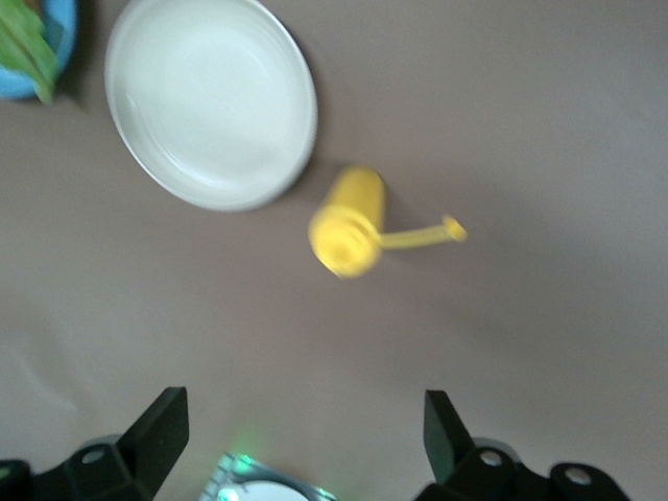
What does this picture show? A robot's gripper is over a grey-brown surface with a white plate, a yellow bottle-like object with a thin protruding part, a partly visible blue item with something leafy and green on it, and a device with green lights at the bottom edge.
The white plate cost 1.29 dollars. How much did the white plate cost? 1.29 dollars
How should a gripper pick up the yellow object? Grip gently around its body
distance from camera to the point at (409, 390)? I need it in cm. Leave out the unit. 52.5
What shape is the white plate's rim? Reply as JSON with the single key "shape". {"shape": "round"}
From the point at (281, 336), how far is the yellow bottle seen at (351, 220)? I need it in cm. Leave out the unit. 27.4
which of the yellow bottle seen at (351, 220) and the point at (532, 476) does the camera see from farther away yellow bottle seen at (351, 220)
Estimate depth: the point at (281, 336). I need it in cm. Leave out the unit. 51.2
